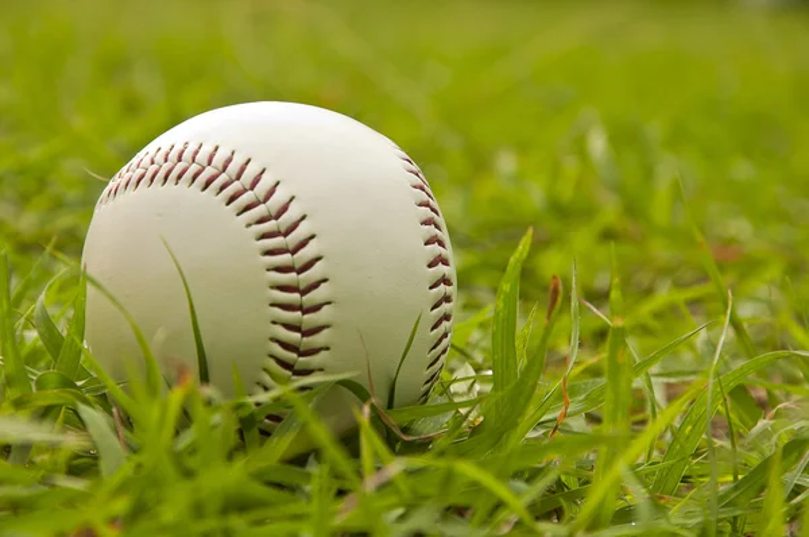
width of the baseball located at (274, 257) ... 7.4 centimetres
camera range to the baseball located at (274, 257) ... 30.0 centimetres
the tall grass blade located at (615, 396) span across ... 0.5 centimetres
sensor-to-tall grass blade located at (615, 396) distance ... 28.7 centimetres
